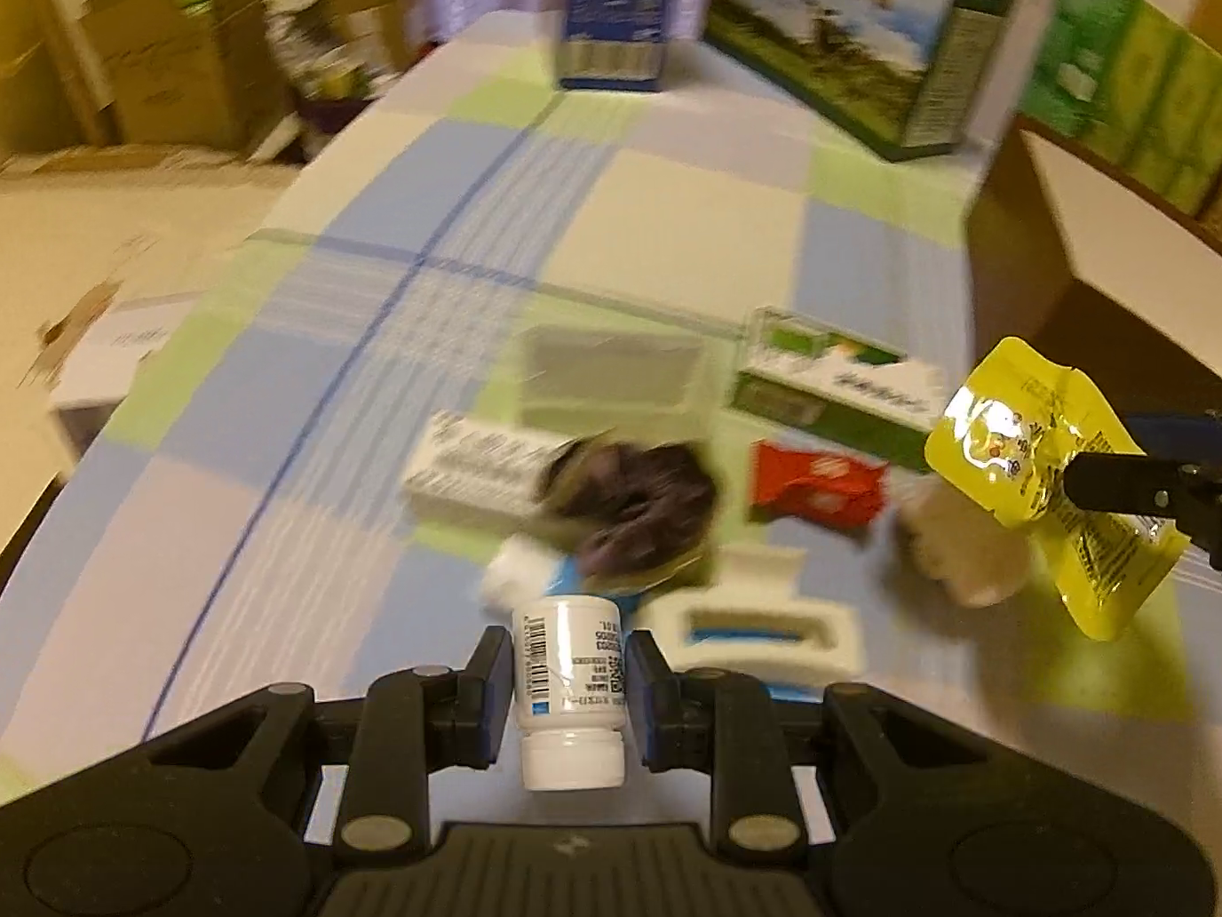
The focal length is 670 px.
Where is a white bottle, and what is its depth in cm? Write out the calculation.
Position in the image: (569, 689)
Opposite edges: (565, 595), (577, 790)
Apparent size = sqrt((577 - 565)^2 + (790 - 595)^2) = 195 px
Real size: about 4.4 cm
Depth = focal length * real size / apparent size = 670 * 4.4 / 195 = 15.1 cm
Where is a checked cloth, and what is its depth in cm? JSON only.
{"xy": [678, 214], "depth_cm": 41.8}
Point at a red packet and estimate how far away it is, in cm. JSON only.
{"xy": [814, 484], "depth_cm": 28.2}
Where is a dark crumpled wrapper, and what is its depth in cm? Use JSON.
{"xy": [641, 510], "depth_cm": 23.0}
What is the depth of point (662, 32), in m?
0.465
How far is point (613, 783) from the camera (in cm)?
13.7
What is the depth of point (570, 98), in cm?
50.2
